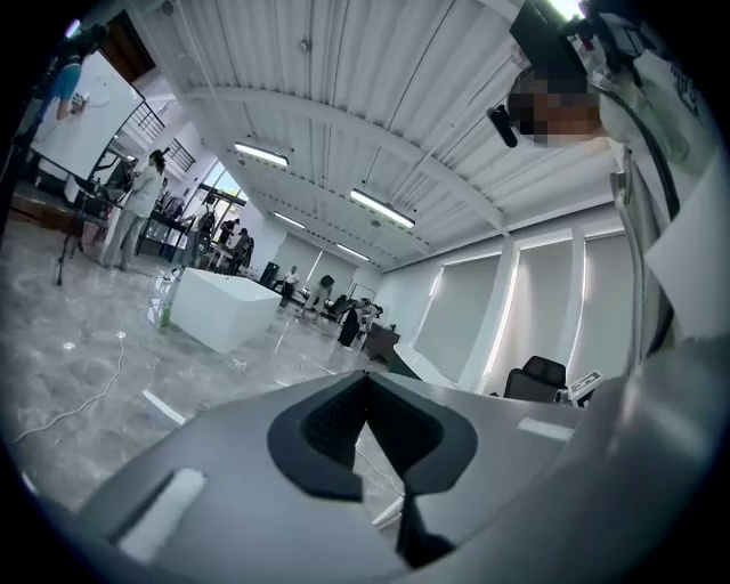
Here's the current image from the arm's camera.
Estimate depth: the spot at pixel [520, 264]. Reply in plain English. Roughly 1.85 m.
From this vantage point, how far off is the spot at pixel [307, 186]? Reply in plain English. It's roughly 3.28 m from the lens.
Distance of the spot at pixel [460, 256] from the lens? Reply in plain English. Close to 3.07 m.
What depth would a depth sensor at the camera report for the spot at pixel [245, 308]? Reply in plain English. Approximately 1.47 m.
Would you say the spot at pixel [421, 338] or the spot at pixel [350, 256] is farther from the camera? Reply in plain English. My answer is the spot at pixel [350, 256].
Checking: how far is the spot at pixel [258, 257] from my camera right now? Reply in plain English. Somewhere near 5.00 m.
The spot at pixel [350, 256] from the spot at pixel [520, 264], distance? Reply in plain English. ~4.32 m
